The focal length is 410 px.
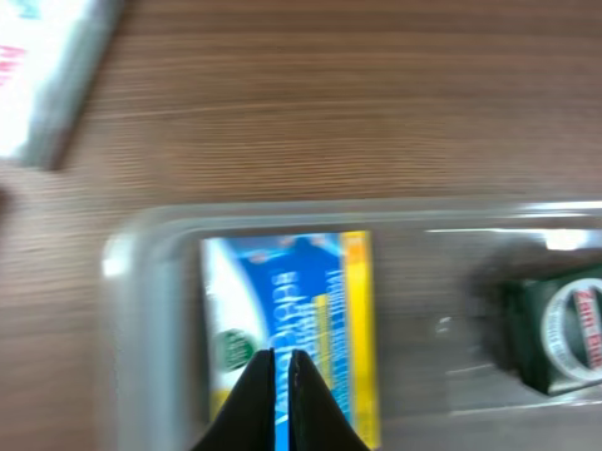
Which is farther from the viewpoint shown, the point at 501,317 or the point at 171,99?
the point at 501,317

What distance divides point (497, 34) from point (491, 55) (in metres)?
0.015

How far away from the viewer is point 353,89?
0.802 feet

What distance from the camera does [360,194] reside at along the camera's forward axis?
0.242 m

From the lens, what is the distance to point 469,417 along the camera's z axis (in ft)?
0.809

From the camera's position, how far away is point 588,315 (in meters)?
0.226

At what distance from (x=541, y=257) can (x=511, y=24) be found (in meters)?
0.148

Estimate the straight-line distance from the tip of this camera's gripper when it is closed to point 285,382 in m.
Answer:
0.111

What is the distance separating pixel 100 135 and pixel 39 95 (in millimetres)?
35

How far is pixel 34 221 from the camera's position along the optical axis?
217mm

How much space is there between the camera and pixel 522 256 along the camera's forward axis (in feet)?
0.837

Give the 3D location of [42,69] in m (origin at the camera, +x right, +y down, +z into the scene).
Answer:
(-0.130, -0.078, 0.198)

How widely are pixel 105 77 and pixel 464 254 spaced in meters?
0.234

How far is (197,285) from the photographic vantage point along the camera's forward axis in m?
0.227

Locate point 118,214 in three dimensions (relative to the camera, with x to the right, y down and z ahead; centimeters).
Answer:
(-10.2, -0.6, 22.3)

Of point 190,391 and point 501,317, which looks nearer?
point 190,391

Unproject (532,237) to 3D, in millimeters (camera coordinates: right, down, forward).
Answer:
(143, 7, 257)

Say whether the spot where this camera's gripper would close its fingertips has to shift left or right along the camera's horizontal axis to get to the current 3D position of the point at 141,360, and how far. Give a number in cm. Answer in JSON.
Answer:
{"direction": "left", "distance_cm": 8.4}

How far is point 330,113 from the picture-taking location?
0.242 m

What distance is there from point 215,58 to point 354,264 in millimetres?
142

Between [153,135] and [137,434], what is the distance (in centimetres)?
16.6

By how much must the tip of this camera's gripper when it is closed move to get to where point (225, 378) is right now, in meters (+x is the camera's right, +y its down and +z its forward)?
(-0.032, 0.040, 0.100)

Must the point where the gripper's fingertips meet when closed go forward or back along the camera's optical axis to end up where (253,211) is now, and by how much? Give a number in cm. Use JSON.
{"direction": "forward", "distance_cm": 13.8}

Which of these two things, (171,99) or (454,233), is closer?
(171,99)

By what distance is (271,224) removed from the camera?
0.234 metres
